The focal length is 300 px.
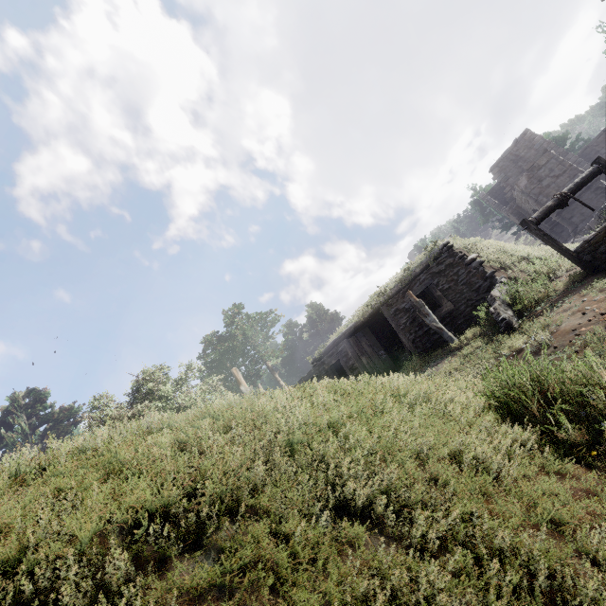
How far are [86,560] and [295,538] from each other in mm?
1088

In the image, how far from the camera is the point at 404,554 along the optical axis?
1.84 meters

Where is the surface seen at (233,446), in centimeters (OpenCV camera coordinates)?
(-51, 104, 221)

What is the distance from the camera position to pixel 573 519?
81.4 inches

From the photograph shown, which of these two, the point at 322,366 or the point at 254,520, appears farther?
the point at 322,366

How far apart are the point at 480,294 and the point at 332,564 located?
33.2 ft

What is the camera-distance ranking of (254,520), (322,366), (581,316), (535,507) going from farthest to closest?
(322,366)
(581,316)
(535,507)
(254,520)

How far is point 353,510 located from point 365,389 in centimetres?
169

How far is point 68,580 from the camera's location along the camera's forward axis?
4.64ft

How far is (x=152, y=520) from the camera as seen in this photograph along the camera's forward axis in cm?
179

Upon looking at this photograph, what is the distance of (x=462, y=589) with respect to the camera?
1.69 m

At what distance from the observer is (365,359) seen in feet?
44.5

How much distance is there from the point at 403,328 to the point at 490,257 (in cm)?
387

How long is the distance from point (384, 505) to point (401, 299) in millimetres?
10501

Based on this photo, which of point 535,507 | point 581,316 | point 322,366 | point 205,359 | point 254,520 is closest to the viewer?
point 254,520

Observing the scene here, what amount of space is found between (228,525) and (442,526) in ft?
4.43

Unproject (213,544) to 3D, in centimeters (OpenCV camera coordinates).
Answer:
(-51, 137, 172)

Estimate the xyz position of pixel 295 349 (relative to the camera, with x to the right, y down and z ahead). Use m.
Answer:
(-1.24, 8.16, 52.75)

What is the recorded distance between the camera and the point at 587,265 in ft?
22.1

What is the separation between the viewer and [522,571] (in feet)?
5.41

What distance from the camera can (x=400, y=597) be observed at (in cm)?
156

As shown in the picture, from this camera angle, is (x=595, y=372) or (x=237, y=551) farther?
(x=595, y=372)
